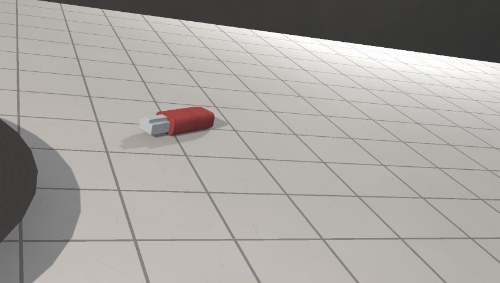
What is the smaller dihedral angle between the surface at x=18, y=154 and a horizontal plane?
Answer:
11°
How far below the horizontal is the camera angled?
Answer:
20°
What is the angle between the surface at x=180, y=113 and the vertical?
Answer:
90°
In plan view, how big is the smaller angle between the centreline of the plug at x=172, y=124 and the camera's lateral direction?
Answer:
48°
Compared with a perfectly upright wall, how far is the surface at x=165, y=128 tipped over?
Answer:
0°
